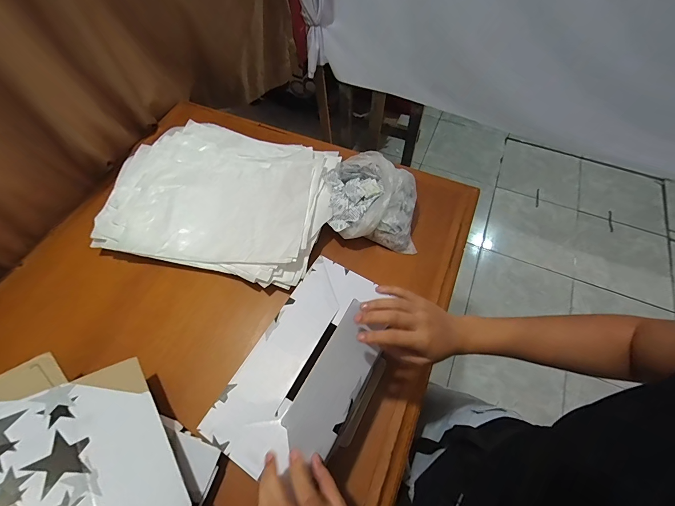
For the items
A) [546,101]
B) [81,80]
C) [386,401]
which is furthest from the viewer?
[546,101]

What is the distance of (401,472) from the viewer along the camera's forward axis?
462 mm

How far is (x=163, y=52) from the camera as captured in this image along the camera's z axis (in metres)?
0.74

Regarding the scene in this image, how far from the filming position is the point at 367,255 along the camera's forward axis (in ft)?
2.07

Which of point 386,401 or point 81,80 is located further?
point 81,80

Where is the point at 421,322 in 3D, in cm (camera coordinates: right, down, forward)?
(9.6, 7.9, 37.1)

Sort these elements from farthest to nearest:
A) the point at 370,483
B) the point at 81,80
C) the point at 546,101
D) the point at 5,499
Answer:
the point at 546,101, the point at 81,80, the point at 370,483, the point at 5,499

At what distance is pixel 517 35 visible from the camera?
0.60 meters

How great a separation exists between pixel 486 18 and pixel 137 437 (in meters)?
0.88

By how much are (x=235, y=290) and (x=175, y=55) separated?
23.02 inches

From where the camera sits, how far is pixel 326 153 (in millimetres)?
702

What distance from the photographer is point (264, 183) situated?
65.3 cm

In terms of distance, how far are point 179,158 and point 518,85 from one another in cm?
77.4

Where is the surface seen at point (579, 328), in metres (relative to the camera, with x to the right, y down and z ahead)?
(0.272, 0.085, 0.364)

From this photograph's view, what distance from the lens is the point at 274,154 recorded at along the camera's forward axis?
70.8 cm

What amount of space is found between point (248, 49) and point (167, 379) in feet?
2.62

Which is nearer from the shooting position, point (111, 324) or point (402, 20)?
point (111, 324)

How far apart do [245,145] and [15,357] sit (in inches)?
21.39

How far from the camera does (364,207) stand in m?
0.61

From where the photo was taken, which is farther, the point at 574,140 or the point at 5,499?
the point at 574,140

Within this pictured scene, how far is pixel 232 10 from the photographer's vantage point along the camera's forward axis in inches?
28.49

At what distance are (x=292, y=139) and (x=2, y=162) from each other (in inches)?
20.97

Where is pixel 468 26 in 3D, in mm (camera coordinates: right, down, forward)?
(265, -459, 656)
